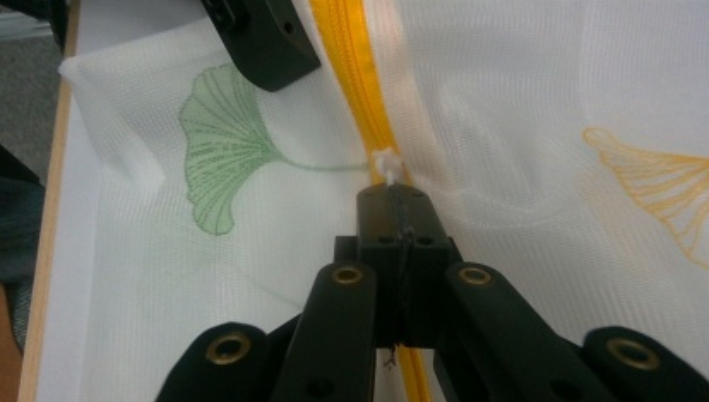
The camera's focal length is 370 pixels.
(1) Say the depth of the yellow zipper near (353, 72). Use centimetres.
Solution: 11.8 cm
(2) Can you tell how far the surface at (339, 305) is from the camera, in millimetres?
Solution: 65 mm
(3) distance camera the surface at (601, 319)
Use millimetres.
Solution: 117 mm
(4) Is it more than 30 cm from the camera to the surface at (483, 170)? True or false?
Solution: false
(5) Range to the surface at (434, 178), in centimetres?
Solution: 13.1 cm
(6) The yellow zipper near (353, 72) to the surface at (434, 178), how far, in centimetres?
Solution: 4.5 cm
